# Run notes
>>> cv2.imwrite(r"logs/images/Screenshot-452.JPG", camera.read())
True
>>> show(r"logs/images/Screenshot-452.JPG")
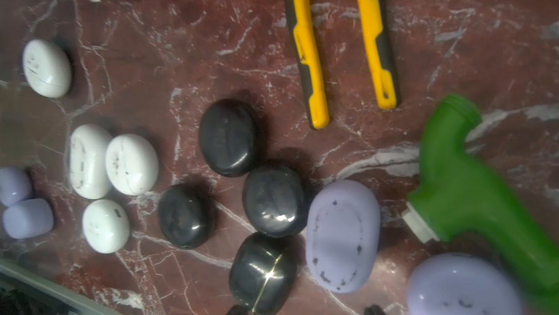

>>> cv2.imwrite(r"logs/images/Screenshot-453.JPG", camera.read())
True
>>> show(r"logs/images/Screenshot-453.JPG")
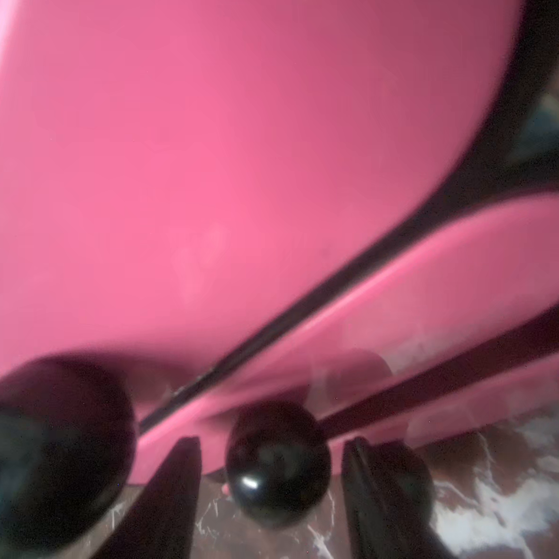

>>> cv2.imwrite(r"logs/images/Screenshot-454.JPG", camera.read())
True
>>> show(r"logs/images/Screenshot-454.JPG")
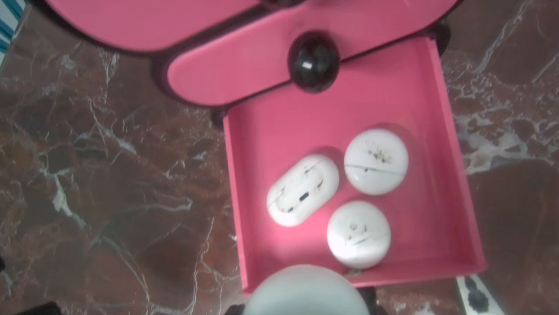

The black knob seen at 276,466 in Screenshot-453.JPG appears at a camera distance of 3.3in.
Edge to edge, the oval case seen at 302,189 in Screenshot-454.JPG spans 1.5in.
